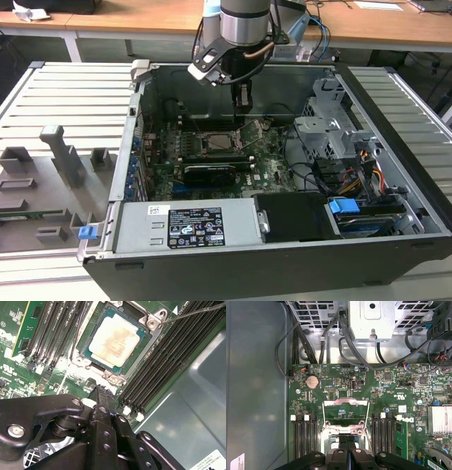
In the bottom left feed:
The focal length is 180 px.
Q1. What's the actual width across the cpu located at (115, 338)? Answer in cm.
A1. 4.3

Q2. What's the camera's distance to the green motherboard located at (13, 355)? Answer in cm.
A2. 17.1

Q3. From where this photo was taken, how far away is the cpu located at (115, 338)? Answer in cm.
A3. 18.4

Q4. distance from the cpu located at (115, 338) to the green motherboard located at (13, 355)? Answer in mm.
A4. 103

